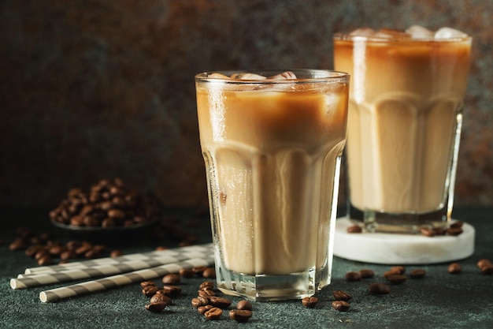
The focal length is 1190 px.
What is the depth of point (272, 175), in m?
0.695
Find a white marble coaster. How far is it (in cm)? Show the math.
Position in the image: (400, 245)
Endpoints: (334, 244), (472, 248)
Size in the image = √((472 - 334)² + (248 - 244)²) = 138 px
Physical size ≈ 9.3 cm
Depth = focal length × physical size / size in the image = 1190 × 9.3 / 138 = 80.2 cm
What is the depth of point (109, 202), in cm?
86.2
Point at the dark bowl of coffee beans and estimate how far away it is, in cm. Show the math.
Position in the image: (105, 212)
Endpoints: (50, 214), (161, 209)
Size in the image = √((161 - 50)² + (214 - 209)²) = 111 px
Physical size ≈ 8.1 cm
Depth = focal length × physical size / size in the image = 1190 × 8.1 / 111 = 86.8 cm
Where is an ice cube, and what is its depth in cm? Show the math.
Position in the image: (247, 76)
Endpoints: (231, 76), (266, 78)
Size in the image = √((266 - 231)² + (78 - 76)²) = 35 px
Physical size ≈ 2.1 cm
Depth = focal length × physical size / size in the image = 1190 × 2.1 / 35 = 71.4 cm
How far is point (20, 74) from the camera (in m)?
0.980
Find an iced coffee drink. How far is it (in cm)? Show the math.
Position in the image: (273, 176)
Endpoints: (272, 299), (273, 72)
Size in the image = √((273 - 272)² + (299 - 72)²) = 227 px
Physical size ≈ 13.4 cm
Depth = focal length × physical size / size in the image = 1190 × 13.4 / 227 = 70.2 cm
